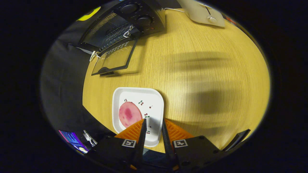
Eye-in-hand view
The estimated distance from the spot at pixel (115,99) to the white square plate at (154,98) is 11.3 cm.
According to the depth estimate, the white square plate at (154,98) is 16.3 cm from the camera.
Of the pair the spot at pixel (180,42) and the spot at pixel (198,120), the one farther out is the spot at pixel (180,42).
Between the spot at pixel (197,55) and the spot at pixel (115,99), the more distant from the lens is the spot at pixel (115,99).
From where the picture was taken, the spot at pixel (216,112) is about 11.0 cm away.
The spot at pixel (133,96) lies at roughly 18.6 cm from the camera.
